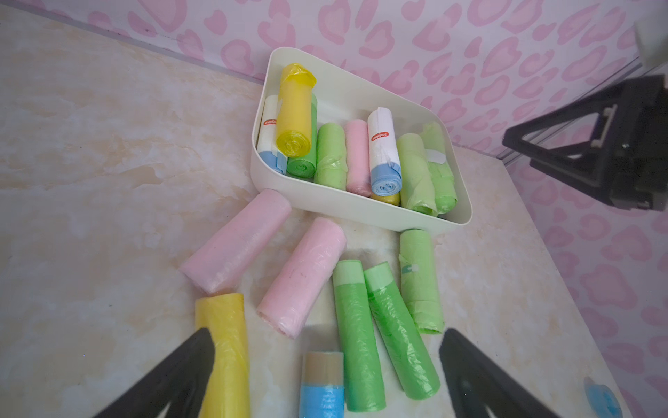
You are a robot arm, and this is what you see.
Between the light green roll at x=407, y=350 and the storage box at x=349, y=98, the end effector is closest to the light green roll.
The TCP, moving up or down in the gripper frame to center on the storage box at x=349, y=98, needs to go 62 millimeters up.
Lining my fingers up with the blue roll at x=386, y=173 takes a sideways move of 85 millimeters right.
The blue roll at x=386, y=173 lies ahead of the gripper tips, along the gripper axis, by 255 millimeters.
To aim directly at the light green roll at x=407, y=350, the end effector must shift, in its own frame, down.
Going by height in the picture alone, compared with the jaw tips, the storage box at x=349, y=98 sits higher.
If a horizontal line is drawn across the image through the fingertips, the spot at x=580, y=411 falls below it.
